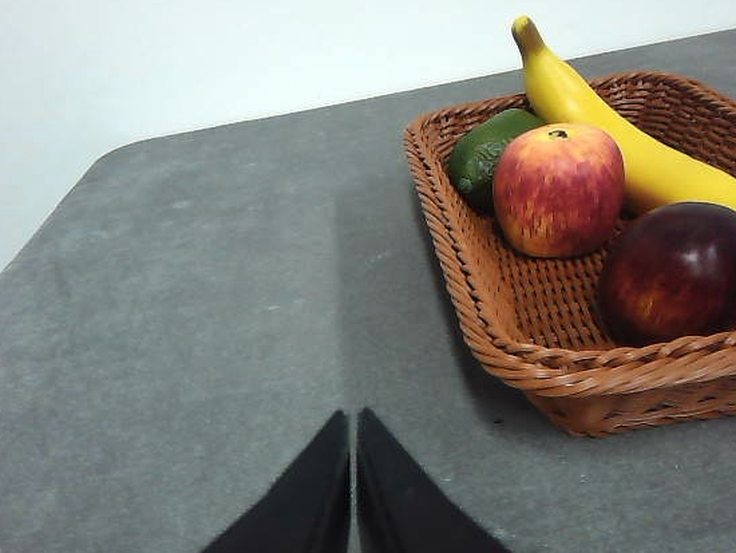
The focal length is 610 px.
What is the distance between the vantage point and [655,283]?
0.809 ft

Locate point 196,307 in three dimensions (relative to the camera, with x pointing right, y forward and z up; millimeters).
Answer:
(-110, 386, -20)

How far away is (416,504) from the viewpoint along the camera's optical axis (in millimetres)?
85

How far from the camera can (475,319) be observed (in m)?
0.232

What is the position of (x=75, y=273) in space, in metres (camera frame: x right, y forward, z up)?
(-0.218, 0.451, 0.002)

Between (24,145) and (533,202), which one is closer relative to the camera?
(533,202)

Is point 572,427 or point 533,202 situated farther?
point 533,202

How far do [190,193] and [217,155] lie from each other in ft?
0.300

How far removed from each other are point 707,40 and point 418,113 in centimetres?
33.2

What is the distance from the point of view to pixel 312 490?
8.9cm

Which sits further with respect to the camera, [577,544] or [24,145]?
[24,145]

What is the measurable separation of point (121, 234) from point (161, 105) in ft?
0.821

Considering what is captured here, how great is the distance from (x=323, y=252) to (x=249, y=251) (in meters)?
0.057

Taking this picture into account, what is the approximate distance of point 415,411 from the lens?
0.925ft

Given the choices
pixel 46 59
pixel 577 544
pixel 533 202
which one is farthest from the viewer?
pixel 46 59

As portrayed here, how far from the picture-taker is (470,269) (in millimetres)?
259

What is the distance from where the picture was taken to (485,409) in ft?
0.908

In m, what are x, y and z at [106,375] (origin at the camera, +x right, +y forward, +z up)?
(-0.148, 0.341, -0.056)

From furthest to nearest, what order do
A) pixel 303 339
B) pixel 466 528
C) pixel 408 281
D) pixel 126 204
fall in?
1. pixel 126 204
2. pixel 408 281
3. pixel 303 339
4. pixel 466 528

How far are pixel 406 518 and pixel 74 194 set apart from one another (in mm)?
609

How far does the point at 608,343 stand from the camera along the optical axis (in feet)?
0.932

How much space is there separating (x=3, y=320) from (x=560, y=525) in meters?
0.373

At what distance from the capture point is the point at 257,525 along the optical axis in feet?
0.262
